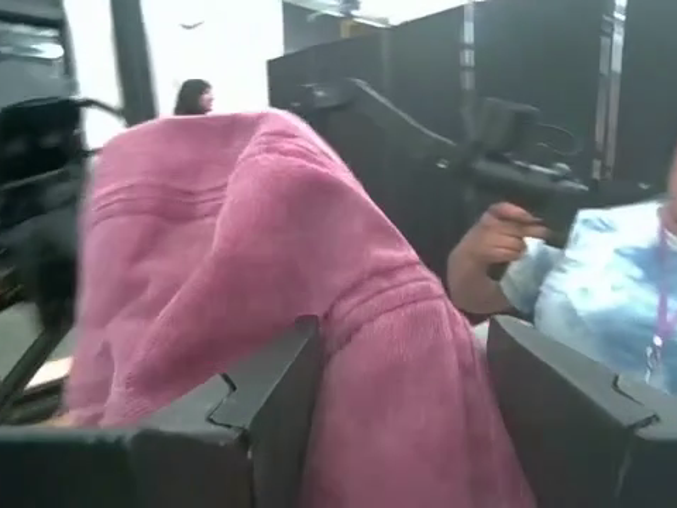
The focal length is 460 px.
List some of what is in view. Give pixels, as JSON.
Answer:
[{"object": "tie-dyed shirt", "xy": [660, 316]}]

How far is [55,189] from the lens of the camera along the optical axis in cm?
23.8

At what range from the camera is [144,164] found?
0.14 m

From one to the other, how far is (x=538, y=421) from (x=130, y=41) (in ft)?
2.12

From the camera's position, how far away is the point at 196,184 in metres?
0.13

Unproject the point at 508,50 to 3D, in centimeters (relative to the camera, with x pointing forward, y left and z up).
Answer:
(164.3, -62.6, 75.0)

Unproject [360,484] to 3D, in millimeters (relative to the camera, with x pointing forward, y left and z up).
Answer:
(89, -4, -45)

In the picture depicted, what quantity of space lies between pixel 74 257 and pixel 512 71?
5.765 feet

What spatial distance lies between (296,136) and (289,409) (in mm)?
76

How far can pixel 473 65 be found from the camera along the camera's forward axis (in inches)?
70.34

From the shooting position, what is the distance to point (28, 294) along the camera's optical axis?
214 mm

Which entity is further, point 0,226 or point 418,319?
point 0,226

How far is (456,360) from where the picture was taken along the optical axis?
96 millimetres

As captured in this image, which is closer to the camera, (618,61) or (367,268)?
(367,268)

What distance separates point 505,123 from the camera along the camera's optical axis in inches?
22.52

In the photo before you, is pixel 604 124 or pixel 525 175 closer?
pixel 525 175

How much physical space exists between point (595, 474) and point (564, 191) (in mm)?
558

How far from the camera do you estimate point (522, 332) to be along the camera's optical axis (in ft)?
0.30
